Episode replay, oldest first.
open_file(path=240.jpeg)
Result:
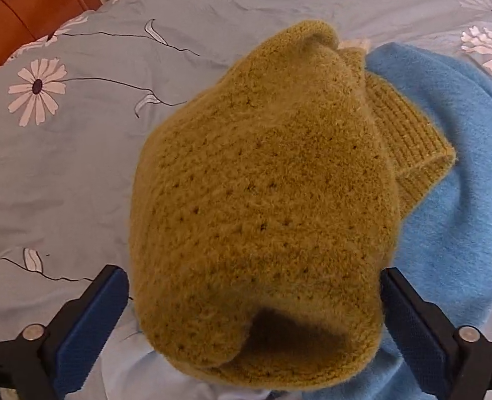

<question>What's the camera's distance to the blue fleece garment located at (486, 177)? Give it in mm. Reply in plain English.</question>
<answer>Along the camera's viewing axis, the blue fleece garment located at (486, 177) is 133 mm out.</answer>
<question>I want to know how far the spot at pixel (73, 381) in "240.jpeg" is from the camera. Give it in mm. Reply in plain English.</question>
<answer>The distance from the camera to the spot at pixel (73, 381) in "240.jpeg" is 65 mm.</answer>
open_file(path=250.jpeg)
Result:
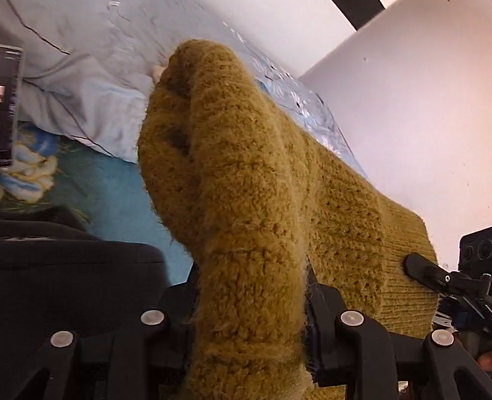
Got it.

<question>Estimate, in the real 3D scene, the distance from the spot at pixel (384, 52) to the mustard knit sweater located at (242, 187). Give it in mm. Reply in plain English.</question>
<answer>Measured in 3D, the distance from the spot at pixel (384, 52) to the mustard knit sweater located at (242, 187) is 3578 mm.</answer>
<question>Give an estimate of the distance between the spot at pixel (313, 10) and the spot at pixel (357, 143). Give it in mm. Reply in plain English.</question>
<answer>Between the spot at pixel (313, 10) and the spot at pixel (357, 143), the distance is 1903 mm.</answer>
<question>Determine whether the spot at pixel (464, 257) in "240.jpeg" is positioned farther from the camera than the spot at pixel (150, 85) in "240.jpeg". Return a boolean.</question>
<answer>False</answer>
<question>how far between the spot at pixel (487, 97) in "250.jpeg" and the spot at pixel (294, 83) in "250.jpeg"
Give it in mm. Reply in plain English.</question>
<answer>Going straight from the spot at pixel (487, 97) in "250.jpeg" to the spot at pixel (294, 83) in "250.jpeg" covers 2048 mm.</answer>
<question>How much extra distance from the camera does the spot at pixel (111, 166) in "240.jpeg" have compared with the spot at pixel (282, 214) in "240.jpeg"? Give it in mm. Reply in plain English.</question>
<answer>Along the viewing axis, the spot at pixel (111, 166) in "240.jpeg" lies beyond the spot at pixel (282, 214) in "240.jpeg" by 382 mm.</answer>
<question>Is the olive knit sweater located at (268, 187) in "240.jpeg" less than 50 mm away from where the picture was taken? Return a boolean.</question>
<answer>False</answer>
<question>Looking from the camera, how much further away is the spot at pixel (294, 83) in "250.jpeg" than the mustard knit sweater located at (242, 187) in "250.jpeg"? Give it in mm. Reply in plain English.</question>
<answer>Taking the mustard knit sweater located at (242, 187) in "250.jpeg" as the reference, the spot at pixel (294, 83) in "250.jpeg" is farther away by 1712 mm.</answer>
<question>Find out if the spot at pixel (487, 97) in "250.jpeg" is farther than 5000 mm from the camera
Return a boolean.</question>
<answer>False</answer>
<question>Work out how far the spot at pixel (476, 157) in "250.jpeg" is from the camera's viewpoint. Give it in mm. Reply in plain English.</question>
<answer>The photo places the spot at pixel (476, 157) in "250.jpeg" at a depth of 2146 mm.</answer>
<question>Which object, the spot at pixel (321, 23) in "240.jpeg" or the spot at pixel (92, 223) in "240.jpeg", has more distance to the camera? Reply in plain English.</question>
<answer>Comparing how far the spot at pixel (321, 23) in "240.jpeg" and the spot at pixel (92, 223) in "240.jpeg" are from the camera, the farther is the spot at pixel (92, 223) in "240.jpeg".</answer>
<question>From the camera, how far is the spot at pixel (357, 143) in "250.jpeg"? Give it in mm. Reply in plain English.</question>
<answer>The estimated depth of the spot at pixel (357, 143) in "250.jpeg" from the camera is 3235 mm.</answer>
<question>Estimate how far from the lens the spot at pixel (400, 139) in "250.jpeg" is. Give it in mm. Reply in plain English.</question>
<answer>The spot at pixel (400, 139) in "250.jpeg" is at a depth of 2828 mm.</answer>
